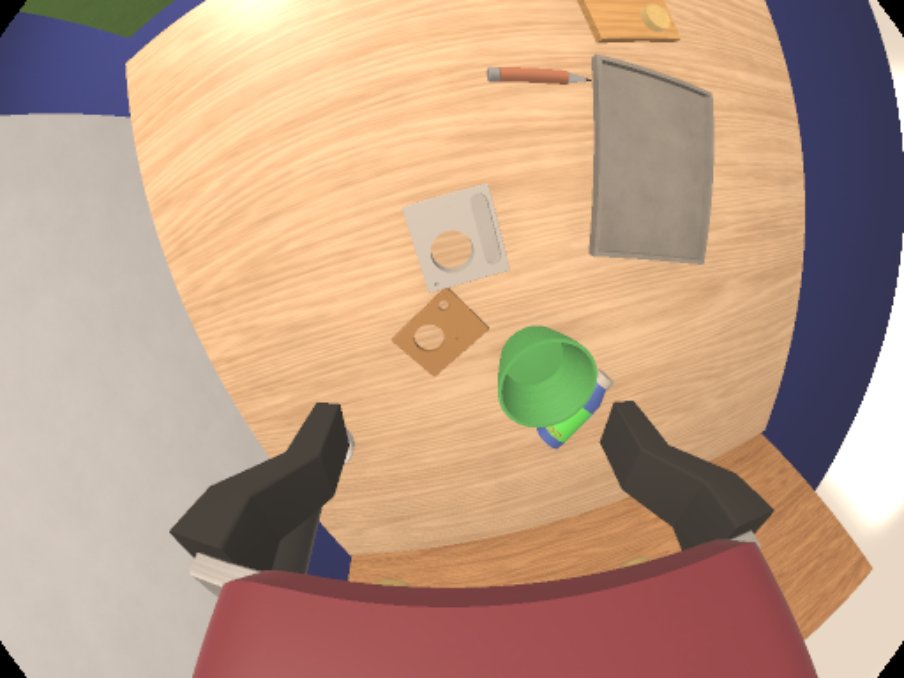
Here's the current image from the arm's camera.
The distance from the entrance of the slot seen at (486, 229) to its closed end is 8 mm.
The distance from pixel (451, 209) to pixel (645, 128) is 274 mm.
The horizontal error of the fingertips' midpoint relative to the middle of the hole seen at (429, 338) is 112 mm.
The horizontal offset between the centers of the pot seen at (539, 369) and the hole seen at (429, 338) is 141 mm.
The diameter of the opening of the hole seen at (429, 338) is 38 mm.
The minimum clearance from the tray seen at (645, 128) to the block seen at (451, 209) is 108 mm.
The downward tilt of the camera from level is 65 degrees.
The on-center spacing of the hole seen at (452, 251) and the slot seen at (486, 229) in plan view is 44 mm.
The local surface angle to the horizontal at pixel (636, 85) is 0 degrees.
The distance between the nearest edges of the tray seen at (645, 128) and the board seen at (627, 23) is 24 mm.
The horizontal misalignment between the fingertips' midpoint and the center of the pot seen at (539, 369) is 186 mm.
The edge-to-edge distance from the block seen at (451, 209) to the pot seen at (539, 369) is 78 mm.
